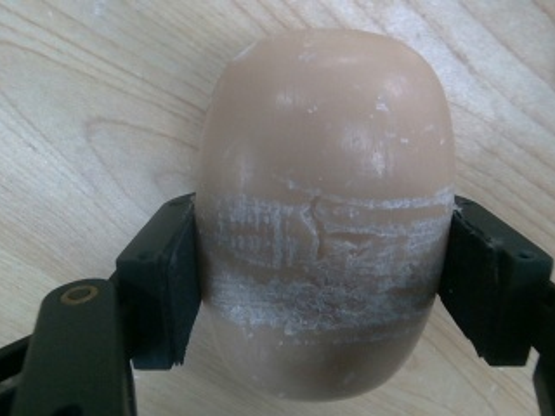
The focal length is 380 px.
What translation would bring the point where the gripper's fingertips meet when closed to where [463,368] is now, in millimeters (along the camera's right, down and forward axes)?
(50, 49, 14)

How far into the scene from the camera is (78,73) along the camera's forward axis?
9.6cm

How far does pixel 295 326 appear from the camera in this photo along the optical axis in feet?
0.252

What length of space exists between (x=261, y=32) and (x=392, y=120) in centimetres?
4.3

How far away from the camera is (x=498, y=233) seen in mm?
72

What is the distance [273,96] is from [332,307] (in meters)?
0.042

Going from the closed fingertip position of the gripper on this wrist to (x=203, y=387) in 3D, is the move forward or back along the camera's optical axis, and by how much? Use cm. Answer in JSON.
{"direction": "forward", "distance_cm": 1.8}

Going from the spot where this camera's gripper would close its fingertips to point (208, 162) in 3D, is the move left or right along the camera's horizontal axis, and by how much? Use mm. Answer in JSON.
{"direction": "left", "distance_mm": 28}

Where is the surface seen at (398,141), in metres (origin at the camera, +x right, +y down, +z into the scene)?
(0.022, -0.012, 0.068)

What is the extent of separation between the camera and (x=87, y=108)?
9.8cm

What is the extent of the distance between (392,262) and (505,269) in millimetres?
20

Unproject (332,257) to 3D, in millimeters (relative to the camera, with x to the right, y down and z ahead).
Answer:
(10, 9, 71)

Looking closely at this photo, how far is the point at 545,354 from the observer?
64 millimetres

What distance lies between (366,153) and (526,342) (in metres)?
0.047

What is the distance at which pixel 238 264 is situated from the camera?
76 mm

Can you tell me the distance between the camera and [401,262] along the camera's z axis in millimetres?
73

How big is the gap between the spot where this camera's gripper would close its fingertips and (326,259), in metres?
0.041

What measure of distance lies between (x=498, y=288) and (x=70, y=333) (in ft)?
0.235

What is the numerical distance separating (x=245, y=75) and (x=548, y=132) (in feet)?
0.276

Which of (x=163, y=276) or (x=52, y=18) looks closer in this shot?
(x=163, y=276)

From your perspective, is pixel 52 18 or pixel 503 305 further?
pixel 52 18

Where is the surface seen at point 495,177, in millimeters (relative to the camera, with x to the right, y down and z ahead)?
(61, -9, 103)

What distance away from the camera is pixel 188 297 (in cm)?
7.8

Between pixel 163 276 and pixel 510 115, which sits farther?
pixel 510 115

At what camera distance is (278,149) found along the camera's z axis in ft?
0.222
